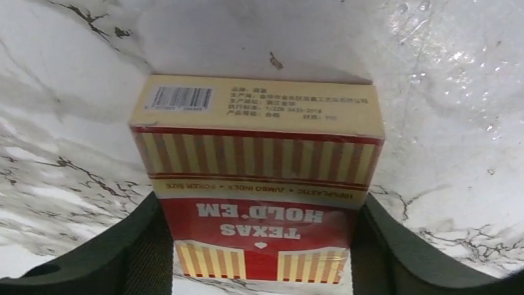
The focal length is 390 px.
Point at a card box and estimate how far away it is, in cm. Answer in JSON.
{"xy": [258, 169], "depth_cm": 10.5}
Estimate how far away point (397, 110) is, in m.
0.12
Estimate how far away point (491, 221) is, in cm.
16.6
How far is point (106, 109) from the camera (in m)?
0.12
